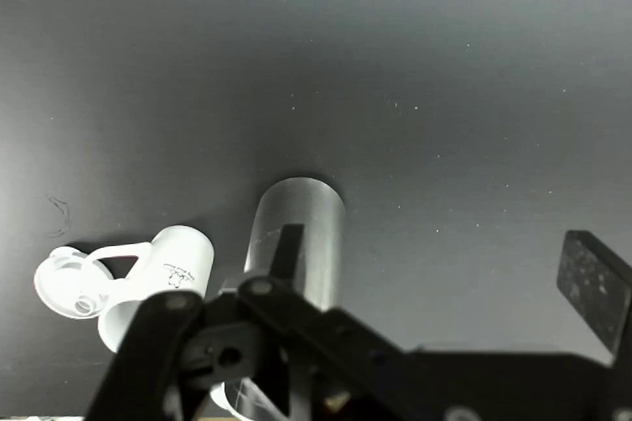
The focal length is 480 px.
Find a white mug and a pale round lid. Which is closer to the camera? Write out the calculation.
White mug: pixel (172, 267), depth ≈ 46.2 cm
Pale round lid: pixel (71, 282), depth ≈ 55.0 cm
Depths: 46.2 < 55.0
Closer to the camera: white mug
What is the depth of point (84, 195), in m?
0.510
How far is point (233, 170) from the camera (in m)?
0.500
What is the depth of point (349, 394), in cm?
8.3
